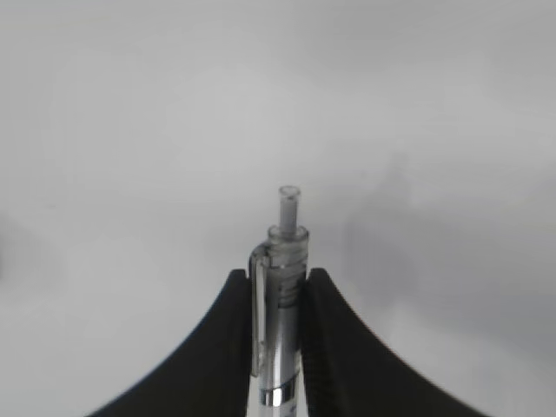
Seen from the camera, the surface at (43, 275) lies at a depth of 21.4 centimeters.
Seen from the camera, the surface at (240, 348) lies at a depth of 8.1 centimeters.
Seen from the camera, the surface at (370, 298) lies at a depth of 16.8 centimeters.
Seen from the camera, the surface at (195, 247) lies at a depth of 18.4 centimeters.
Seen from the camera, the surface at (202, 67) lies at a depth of 15.8 centimeters.
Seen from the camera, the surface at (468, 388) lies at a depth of 16.9 centimeters.
